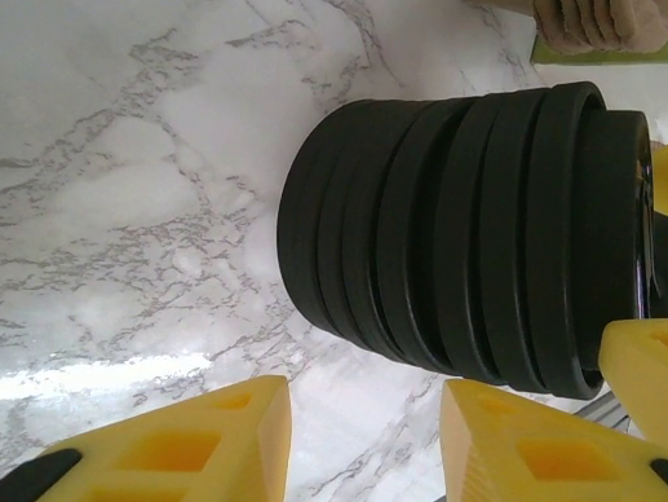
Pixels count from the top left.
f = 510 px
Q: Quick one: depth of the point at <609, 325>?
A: 4.2 in.
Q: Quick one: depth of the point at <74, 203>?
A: 4.7 in.
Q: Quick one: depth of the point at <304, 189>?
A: 6.2 in.
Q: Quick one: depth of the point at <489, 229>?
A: 4.6 in.
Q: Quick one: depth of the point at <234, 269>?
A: 6.1 in.
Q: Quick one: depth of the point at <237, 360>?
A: 6.4 in.
